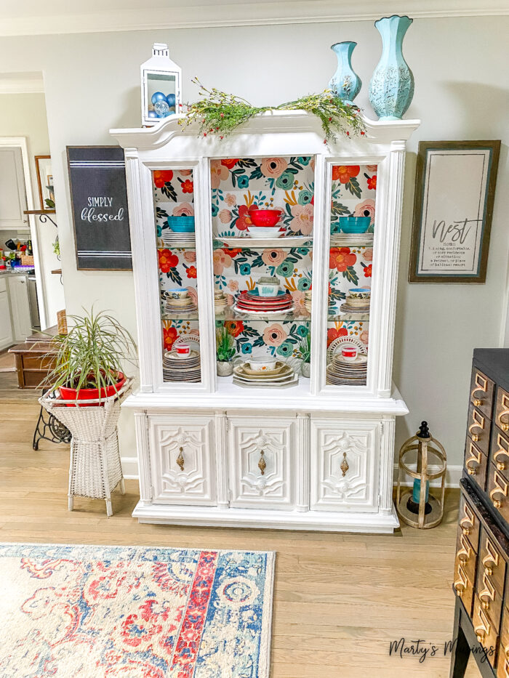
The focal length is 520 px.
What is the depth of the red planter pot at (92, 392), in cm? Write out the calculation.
Edges: (59, 396), (126, 380)
Real size: about 36.7 cm
Size in the image = sqrt((126 - 59)^2 + (396 - 380)^2) = 69 px
Distance from the camera = focal length * real size / size in the image = 520 * 36.7 / 69 = 276.6 cm
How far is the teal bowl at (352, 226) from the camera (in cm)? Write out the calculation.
Edges: (339, 224), (370, 224)
Real size: about 14.8 cm
Size in the image = 370 - 339 = 31 px
Distance from the camera = focal length * real size / size in the image = 520 * 14.8 / 31 = 248.3 cm
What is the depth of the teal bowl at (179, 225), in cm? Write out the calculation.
Edges: (167, 224), (194, 224)
Real size: about 13.4 cm
Size in the image = 194 - 167 = 27 px
Distance from the camera = focal length * real size / size in the image = 520 * 13.4 / 27 = 258.1 cm
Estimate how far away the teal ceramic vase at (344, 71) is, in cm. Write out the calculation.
Edges: (350, 41), (346, 102)
Real size: about 28.0 cm
Size in the image = sqrt((350 - 346)^2 + (102 - 41)^2) = 61 px
Distance from the camera = focal length * real size / size in the image = 520 * 28.0 / 61 = 238.7 cm
